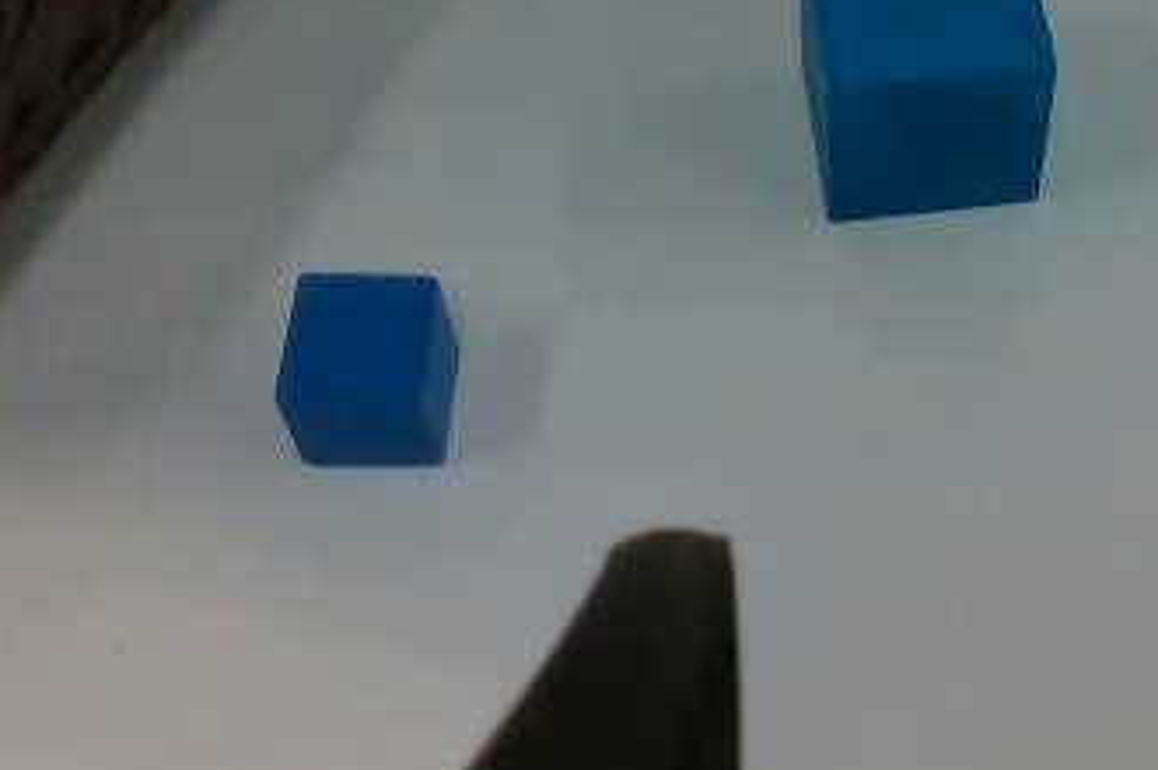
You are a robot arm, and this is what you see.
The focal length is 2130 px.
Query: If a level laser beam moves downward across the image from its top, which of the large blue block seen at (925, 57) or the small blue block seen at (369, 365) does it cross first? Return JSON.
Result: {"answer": "the large blue block"}
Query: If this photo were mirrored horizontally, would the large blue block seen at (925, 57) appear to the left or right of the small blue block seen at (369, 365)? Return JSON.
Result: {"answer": "left"}
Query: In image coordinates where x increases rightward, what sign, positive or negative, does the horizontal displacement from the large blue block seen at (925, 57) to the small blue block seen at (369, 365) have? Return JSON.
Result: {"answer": "negative"}
